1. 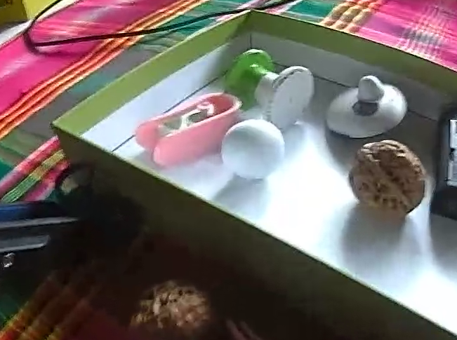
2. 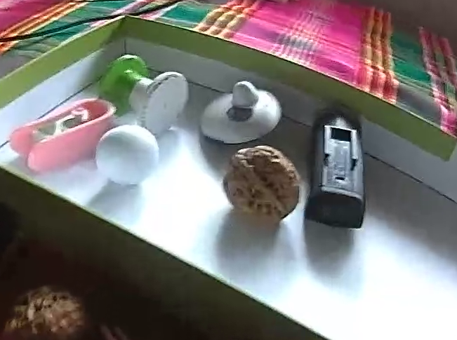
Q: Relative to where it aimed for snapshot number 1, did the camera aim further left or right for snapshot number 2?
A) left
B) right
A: B
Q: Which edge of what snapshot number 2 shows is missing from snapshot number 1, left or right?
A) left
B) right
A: B
